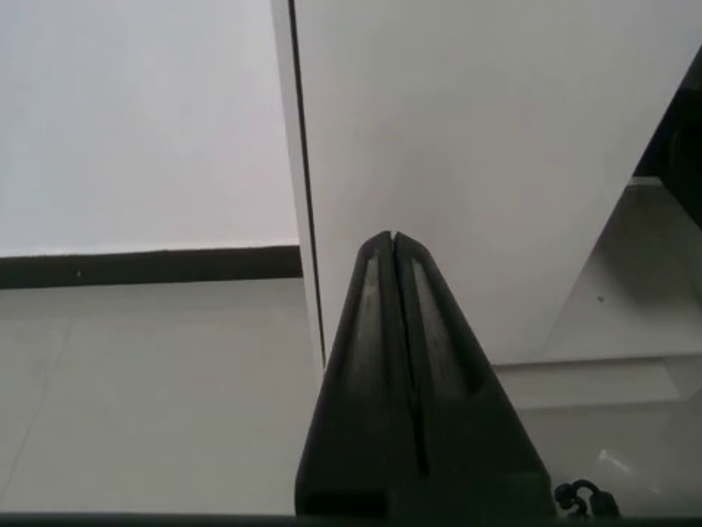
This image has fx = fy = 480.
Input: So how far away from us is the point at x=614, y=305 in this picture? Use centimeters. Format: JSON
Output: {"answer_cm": 45.8}
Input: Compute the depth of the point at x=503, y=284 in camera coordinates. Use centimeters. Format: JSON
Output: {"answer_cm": 35.2}
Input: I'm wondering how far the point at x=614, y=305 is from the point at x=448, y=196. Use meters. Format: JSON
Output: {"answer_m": 0.271}
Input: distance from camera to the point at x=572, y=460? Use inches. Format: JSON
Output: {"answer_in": 19.6}
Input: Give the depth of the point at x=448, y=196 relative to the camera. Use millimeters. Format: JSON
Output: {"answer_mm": 290}
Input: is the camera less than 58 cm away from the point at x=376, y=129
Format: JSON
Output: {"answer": true}
